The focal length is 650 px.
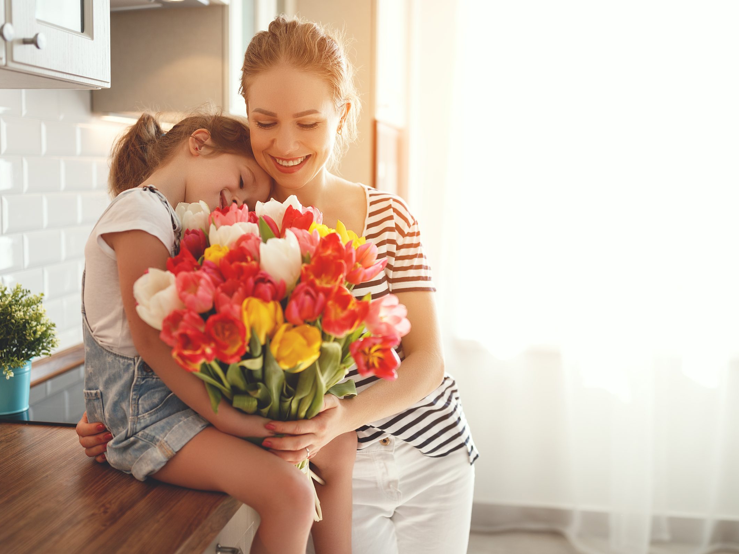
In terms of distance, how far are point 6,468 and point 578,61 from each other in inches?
96.9

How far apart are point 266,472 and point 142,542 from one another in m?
0.18

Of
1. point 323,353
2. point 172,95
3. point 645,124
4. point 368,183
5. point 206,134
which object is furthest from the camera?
point 645,124

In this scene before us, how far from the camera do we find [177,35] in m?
1.74

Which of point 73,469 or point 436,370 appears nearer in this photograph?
point 73,469

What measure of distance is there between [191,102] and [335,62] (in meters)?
0.61

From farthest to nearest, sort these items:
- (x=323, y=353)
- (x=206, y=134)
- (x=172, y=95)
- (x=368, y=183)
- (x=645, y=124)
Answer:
(x=645, y=124)
(x=368, y=183)
(x=172, y=95)
(x=206, y=134)
(x=323, y=353)

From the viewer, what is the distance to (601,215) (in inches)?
106

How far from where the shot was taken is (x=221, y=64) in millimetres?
1732

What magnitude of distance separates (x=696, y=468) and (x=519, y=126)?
162 cm

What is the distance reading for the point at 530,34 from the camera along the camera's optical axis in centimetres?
266

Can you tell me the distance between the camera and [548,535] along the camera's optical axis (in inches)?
113

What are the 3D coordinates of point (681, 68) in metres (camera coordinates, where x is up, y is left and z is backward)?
(0.83, -1.24, -2.58)

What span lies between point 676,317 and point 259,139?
2.08m

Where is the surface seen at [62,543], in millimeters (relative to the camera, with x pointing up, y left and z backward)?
(-340, 392, -826)

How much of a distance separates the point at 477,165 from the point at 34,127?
5.71 feet

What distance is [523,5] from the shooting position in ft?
8.74

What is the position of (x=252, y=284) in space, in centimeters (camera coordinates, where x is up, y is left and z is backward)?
(-1, 14, -79)

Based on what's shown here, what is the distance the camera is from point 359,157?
7.23 ft

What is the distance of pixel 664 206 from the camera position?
265cm

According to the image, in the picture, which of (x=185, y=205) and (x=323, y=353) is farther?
(x=185, y=205)

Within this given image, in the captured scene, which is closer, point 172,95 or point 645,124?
point 172,95

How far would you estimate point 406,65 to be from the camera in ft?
9.18
